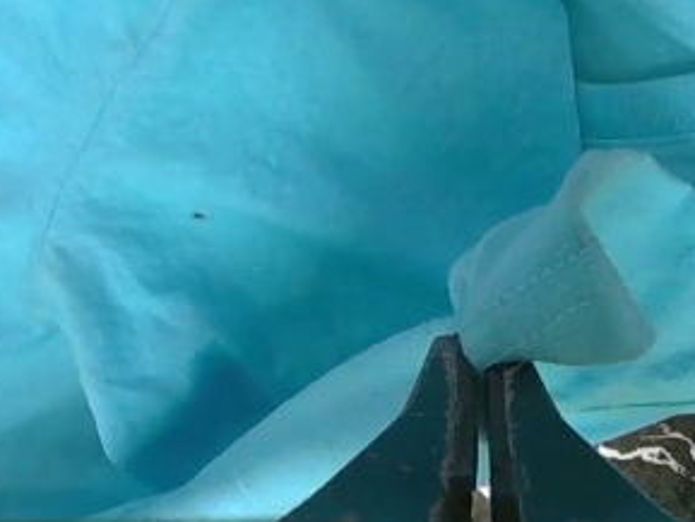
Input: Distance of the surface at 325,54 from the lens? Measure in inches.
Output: 10.0
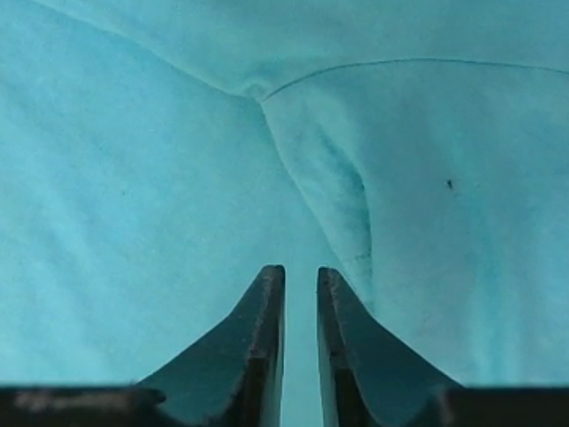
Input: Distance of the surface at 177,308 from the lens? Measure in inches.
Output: 8.5
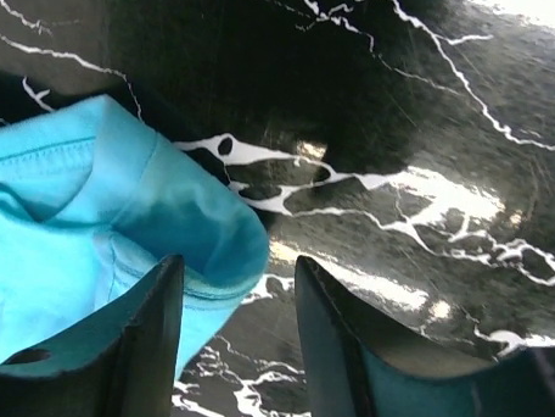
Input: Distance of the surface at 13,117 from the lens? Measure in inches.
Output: 6.3
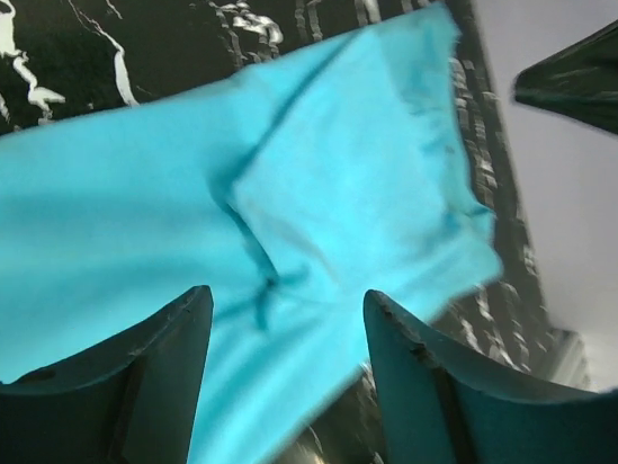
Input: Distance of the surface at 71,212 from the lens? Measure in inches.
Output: 7.2
